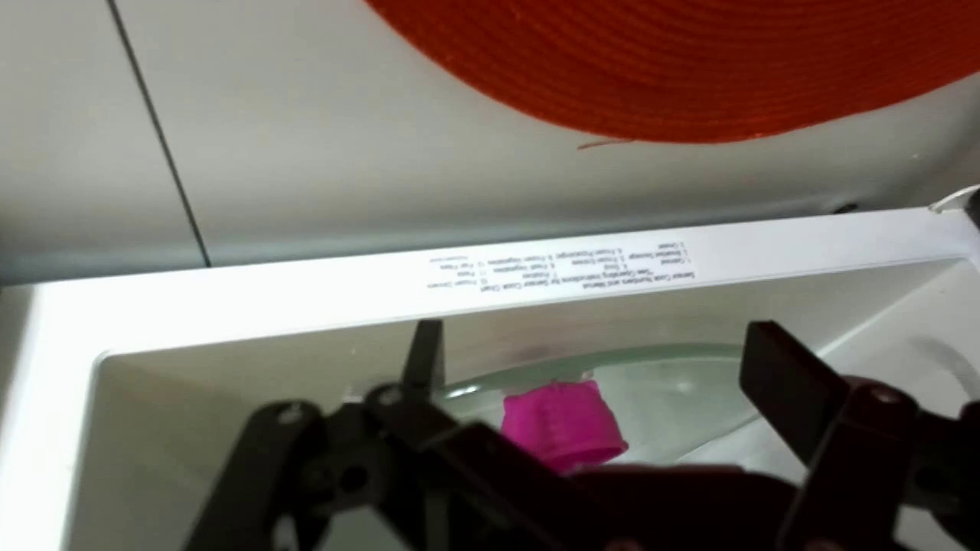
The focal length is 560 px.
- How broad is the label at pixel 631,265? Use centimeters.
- 1.8 centimeters
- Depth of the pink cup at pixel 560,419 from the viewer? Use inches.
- 9.7 inches
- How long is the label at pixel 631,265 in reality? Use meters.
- 0.119 meters
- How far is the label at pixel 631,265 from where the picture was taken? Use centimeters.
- 24.9 centimeters
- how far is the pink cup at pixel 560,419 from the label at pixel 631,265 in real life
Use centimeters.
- 7.5 centimeters
